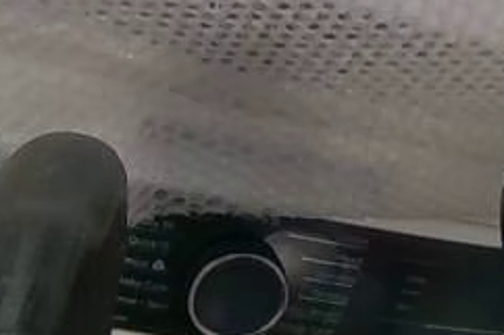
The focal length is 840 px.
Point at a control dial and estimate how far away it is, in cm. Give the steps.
Position in the image: (238, 290)
Opposite edges: (188, 295), (288, 295)
Size in the image = 288 - 188 = 100 px
Real size ~ 4.9 cm
Distance = focal length * real size / size in the image = 840 * 4.9 / 100 = 41.2 cm
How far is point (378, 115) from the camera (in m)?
0.34
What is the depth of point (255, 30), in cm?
30.2
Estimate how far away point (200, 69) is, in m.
0.32
